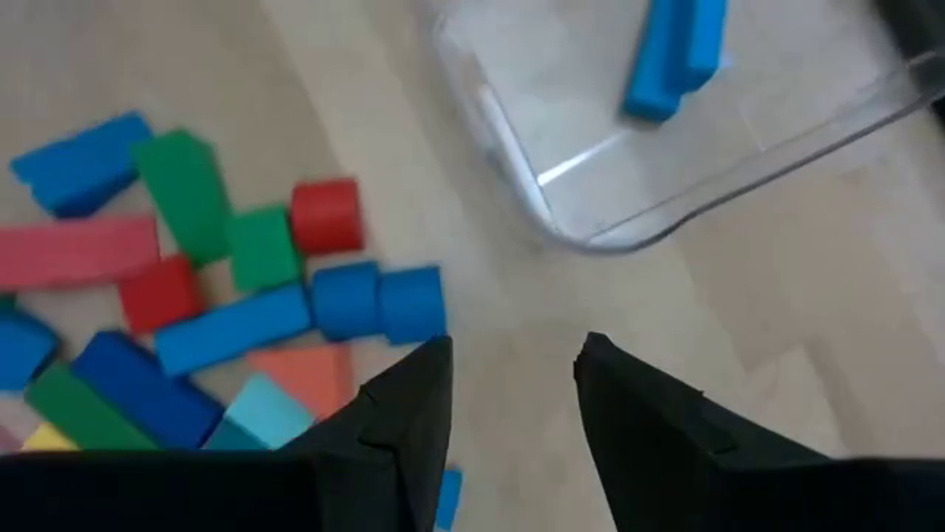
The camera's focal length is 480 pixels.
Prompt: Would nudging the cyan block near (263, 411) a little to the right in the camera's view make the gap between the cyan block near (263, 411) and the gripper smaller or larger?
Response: smaller

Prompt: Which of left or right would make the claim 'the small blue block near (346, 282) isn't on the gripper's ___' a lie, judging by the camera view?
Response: left

